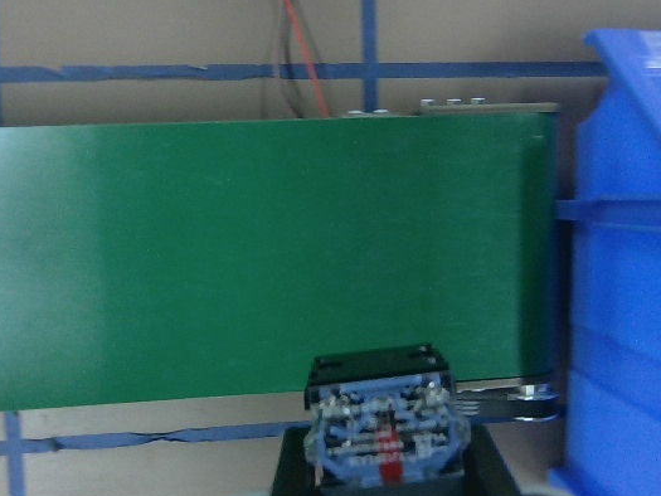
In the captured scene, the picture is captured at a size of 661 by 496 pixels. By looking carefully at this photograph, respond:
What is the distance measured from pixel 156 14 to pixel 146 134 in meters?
0.107

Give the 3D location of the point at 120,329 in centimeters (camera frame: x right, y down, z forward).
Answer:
(-11.2, 4.4, 31.6)

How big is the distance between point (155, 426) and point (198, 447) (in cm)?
3.2

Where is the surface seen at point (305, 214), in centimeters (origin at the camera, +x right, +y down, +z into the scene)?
(-1.4, -1.8, 31.9)

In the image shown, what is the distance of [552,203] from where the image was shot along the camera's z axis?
0.331m

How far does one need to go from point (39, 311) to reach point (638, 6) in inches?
16.65

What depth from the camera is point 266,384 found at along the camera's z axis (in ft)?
1.061

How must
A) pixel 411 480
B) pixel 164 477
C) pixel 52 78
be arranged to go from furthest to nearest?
pixel 164 477, pixel 52 78, pixel 411 480

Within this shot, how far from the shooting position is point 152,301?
1.037 ft

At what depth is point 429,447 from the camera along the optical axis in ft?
0.452

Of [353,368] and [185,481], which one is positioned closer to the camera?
[353,368]

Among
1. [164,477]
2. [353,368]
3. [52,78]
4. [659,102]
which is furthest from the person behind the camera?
[164,477]

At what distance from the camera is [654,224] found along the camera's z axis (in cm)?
29.2

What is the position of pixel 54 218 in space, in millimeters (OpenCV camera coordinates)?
(-144, -15, 309)

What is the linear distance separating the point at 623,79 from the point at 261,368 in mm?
253

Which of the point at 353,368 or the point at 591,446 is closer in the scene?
the point at 353,368

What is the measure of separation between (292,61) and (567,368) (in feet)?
0.932

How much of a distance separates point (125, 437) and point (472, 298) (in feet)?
0.805

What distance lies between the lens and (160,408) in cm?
39.3

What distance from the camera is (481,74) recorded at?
390mm

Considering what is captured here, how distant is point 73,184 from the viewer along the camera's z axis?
308 millimetres

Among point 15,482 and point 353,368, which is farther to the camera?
point 15,482

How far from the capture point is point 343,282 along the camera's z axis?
32.4cm
